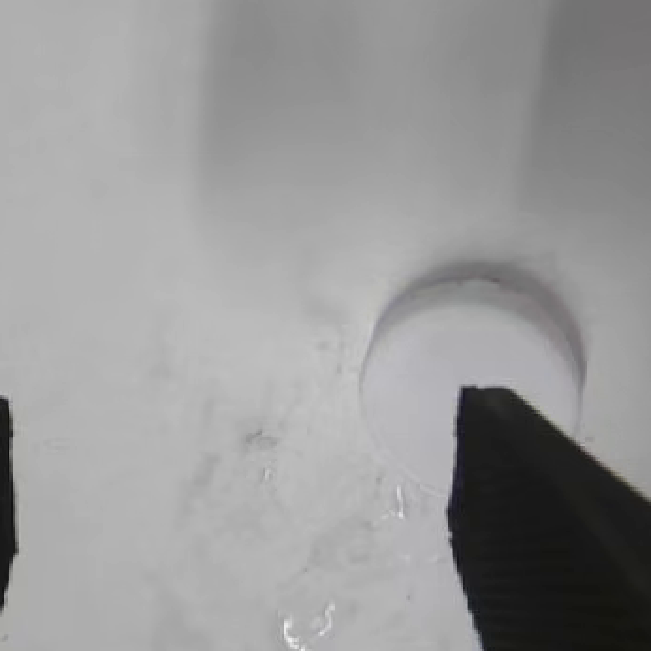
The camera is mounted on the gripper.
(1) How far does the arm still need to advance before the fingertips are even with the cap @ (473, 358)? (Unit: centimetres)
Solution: 5.2 centimeters
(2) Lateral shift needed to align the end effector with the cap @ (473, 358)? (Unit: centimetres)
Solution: 4.6 centimeters to the right
